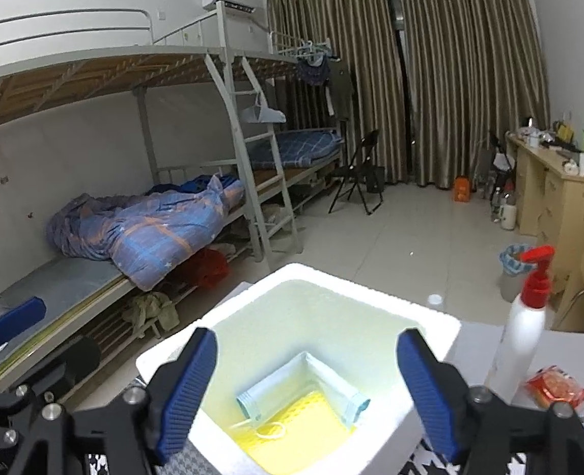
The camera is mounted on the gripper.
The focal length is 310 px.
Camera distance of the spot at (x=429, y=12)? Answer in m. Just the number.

2.57

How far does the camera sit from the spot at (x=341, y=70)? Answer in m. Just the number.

3.18

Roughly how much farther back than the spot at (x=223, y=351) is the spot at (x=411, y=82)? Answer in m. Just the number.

2.85

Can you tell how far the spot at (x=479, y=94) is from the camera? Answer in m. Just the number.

2.74

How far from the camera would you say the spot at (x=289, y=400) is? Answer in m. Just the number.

0.29

